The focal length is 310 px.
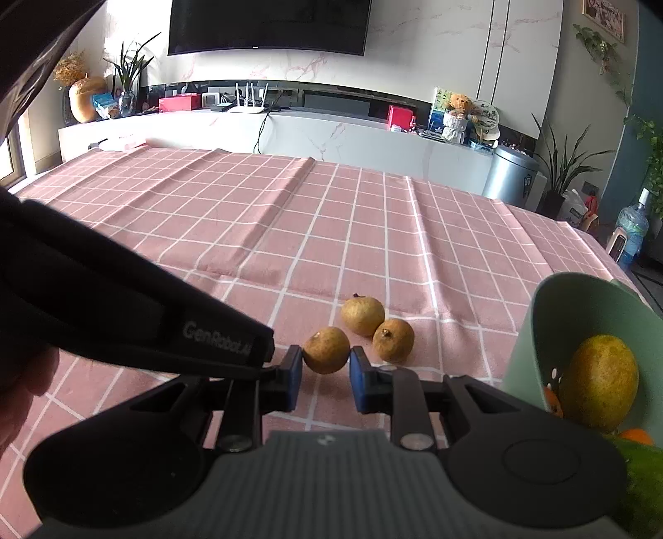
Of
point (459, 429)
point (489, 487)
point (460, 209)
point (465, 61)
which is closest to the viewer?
point (489, 487)

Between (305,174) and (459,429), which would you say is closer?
(459,429)

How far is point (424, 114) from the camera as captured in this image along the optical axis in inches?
62.43

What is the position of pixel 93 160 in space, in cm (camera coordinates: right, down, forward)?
(-47.6, -24.3, 46.7)

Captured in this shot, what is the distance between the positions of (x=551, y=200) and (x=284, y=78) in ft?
5.841

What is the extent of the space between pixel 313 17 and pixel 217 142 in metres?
0.892

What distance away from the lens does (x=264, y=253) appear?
0.856ft

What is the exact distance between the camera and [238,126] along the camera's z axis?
1496mm

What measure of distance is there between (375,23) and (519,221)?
1566mm

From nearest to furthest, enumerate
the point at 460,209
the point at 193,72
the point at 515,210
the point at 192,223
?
the point at 192,223 → the point at 460,209 → the point at 515,210 → the point at 193,72

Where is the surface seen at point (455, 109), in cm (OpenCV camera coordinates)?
(71.8, -94.7, 144.4)

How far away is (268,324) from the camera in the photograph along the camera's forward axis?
20.0 centimetres

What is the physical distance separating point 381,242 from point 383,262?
1.38 inches

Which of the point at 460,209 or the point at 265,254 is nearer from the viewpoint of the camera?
the point at 265,254

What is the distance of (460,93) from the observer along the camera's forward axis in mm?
1447

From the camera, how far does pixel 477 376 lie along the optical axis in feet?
0.598

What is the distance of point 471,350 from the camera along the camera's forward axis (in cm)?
19.9

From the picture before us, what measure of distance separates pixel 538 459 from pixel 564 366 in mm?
184

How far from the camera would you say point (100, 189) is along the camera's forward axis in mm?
351

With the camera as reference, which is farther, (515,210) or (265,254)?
(515,210)

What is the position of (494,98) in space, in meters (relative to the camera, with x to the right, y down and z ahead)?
(0.994, -1.072, 1.417)

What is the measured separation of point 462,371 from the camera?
18.4 centimetres

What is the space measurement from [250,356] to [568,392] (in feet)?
0.621
